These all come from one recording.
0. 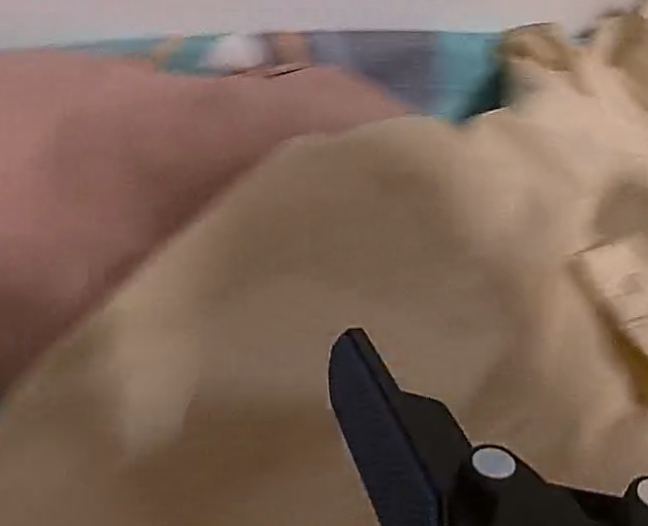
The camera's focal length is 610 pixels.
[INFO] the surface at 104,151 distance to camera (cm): 31.1
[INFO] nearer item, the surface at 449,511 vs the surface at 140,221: surface at 449,511
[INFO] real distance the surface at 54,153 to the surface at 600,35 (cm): 45.6
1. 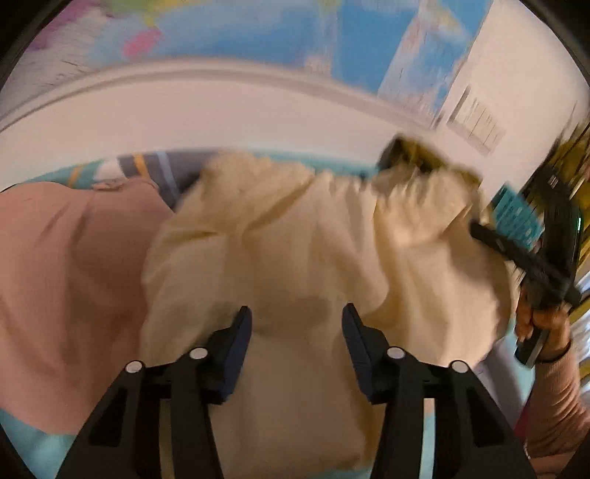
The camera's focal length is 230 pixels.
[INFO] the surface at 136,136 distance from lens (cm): 18.3
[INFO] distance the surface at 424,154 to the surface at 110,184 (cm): 43.1
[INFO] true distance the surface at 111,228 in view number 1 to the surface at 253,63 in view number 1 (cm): 20.2
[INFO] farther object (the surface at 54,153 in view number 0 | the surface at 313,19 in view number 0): surface at 313,19 in view number 0
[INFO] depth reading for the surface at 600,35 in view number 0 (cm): 47.8
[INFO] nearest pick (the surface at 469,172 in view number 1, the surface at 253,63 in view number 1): surface at 253,63 in view number 1
